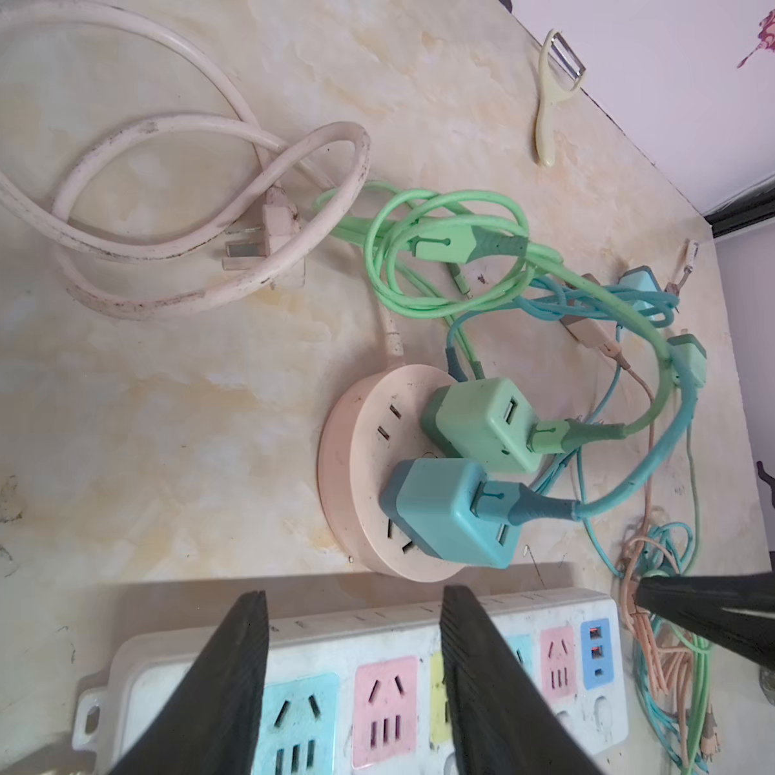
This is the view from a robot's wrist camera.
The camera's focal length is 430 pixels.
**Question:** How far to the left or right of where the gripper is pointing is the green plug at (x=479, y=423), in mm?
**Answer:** 58 millimeters to the right.

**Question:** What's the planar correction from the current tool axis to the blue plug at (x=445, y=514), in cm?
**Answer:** The gripper should go 3.8 centimeters to the right and 3.4 centimeters down.

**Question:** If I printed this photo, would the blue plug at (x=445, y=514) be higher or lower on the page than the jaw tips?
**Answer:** The blue plug at (x=445, y=514) is higher in the photo.

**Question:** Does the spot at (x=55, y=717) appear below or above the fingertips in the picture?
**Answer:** The spot at (x=55, y=717) appears below the fingertips in the picture.

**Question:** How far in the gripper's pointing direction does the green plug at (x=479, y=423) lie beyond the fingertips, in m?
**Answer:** Something like 0.099 meters.

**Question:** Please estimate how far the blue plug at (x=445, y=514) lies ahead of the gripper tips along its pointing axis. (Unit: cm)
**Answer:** Around 6.4 centimeters to go.

